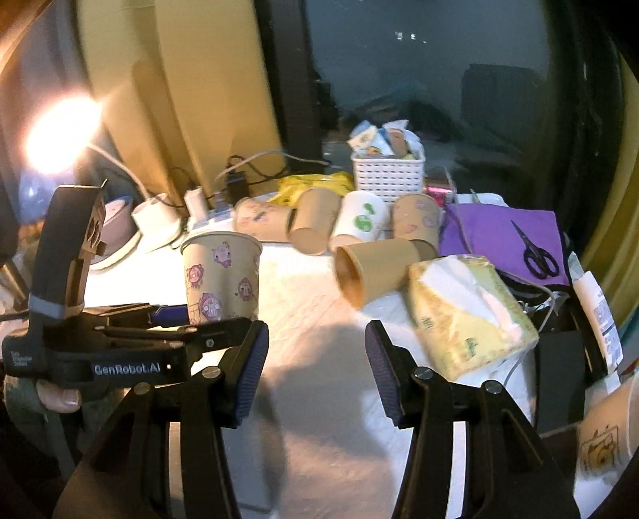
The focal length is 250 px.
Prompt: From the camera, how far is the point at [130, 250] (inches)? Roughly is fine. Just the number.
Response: 17

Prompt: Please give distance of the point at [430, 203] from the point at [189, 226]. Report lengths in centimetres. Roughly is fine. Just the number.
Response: 41

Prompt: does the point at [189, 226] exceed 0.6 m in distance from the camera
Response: Nope

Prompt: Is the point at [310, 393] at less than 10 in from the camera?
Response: Yep

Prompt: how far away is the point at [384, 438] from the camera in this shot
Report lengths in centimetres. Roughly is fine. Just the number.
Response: 16

